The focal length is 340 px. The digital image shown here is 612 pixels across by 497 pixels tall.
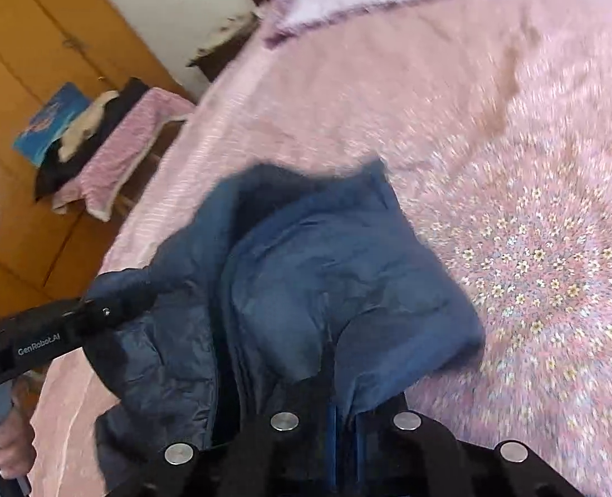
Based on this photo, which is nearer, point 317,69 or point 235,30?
point 317,69

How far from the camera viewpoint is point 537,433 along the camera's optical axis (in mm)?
184

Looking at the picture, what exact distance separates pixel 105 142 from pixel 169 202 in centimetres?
87.8

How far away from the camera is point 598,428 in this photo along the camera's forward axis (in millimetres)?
157

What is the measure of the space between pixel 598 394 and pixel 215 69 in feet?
5.94

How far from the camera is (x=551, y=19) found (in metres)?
0.43

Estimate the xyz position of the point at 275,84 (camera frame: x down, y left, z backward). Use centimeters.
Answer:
(-40.2, 8.1, -77.7)

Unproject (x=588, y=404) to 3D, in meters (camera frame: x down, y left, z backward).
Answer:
(0.114, -0.207, -0.172)

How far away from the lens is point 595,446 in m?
0.15

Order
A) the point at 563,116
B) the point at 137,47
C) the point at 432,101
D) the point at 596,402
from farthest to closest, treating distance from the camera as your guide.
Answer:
the point at 137,47 → the point at 432,101 → the point at 563,116 → the point at 596,402

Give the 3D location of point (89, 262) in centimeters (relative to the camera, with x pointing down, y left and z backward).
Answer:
(5.6, 122.3, -167.0)

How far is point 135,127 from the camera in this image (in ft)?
4.38

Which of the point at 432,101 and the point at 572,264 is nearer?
the point at 572,264

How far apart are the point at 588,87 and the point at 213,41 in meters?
1.59

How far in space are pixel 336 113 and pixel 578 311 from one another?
1.534 feet

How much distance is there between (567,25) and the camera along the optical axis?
0.40 metres

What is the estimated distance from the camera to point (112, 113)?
4.234 feet

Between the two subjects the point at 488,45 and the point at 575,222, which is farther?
the point at 488,45

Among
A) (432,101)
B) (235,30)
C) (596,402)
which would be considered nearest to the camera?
(596,402)

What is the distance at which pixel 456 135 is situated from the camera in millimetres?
384

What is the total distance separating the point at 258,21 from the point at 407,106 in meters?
1.26

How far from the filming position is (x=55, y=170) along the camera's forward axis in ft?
4.21
